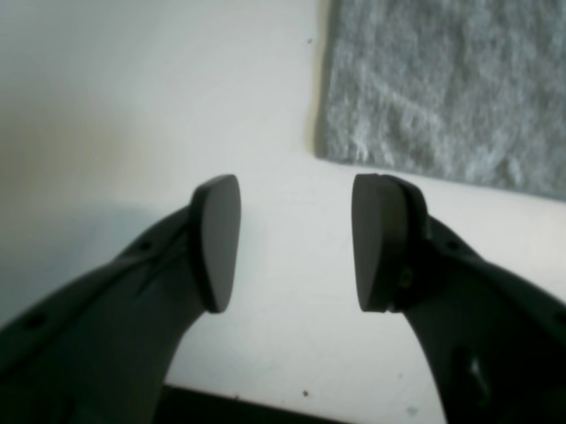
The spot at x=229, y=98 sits 7.2 inches from the camera.
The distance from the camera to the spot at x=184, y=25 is 7.6 inches.
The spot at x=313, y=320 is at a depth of 6.5 inches.
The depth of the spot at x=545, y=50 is 6.5 inches.
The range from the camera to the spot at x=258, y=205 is 6.9 inches.
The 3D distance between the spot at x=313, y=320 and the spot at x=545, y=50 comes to 7.6 inches.
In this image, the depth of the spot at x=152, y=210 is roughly 7.2 inches.
